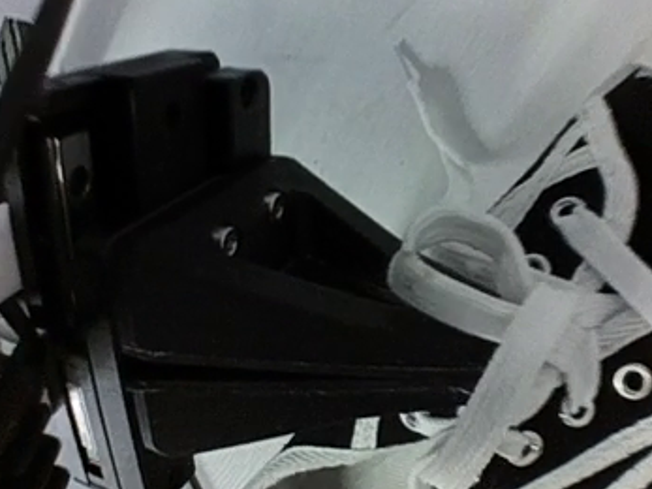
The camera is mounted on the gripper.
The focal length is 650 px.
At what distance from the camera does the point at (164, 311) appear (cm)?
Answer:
Around 11.7 cm
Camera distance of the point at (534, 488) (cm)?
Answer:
Around 13.6 cm
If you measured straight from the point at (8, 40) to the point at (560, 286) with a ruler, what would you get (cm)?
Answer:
Around 62.3 cm
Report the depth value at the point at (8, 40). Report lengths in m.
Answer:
Around 0.576 m
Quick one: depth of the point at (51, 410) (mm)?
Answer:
Around 143 mm
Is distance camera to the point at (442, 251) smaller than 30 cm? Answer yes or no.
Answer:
Yes
